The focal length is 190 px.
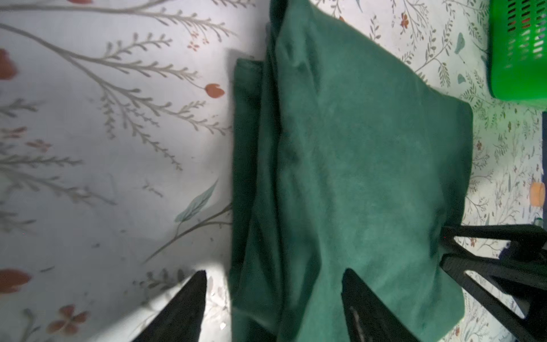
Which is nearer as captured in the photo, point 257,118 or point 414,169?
point 257,118

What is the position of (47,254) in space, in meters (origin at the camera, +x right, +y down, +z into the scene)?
(-0.092, 0.031, 0.078)

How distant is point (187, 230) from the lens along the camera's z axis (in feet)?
0.332

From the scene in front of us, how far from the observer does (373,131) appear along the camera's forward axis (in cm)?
13.1

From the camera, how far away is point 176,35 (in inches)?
3.78

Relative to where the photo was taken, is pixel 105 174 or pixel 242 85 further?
pixel 242 85

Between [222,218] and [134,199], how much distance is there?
0.142 feet

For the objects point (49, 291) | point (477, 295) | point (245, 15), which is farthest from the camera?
point (477, 295)

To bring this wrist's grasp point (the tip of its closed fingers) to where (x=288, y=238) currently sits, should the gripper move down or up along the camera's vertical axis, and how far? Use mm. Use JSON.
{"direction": "up", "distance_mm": 21}

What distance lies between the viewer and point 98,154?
0.084 metres

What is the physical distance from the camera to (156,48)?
0.092 metres

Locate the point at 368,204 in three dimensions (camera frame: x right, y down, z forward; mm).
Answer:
(64, 21, 128)

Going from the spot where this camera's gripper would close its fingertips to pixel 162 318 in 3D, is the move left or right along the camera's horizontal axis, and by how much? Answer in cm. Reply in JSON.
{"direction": "left", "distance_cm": 3.7}

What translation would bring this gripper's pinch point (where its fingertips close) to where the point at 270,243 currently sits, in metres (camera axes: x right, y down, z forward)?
(-0.001, -0.017, 0.001)

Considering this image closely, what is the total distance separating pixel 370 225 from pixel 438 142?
0.132 metres

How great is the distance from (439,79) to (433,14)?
0.207ft

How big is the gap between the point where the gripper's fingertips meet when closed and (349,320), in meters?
0.037

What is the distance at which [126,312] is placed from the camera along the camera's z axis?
90mm

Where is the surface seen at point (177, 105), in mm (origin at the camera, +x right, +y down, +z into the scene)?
(-49, -31, 97)

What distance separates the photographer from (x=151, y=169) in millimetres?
93

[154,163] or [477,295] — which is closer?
[154,163]

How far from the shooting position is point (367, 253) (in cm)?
12.9

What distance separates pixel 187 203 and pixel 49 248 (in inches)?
2.08

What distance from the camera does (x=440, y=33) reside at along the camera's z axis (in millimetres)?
212

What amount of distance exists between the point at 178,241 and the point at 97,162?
49 millimetres

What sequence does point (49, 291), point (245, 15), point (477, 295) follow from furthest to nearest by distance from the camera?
point (477, 295) → point (245, 15) → point (49, 291)

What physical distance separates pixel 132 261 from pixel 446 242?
25.9cm
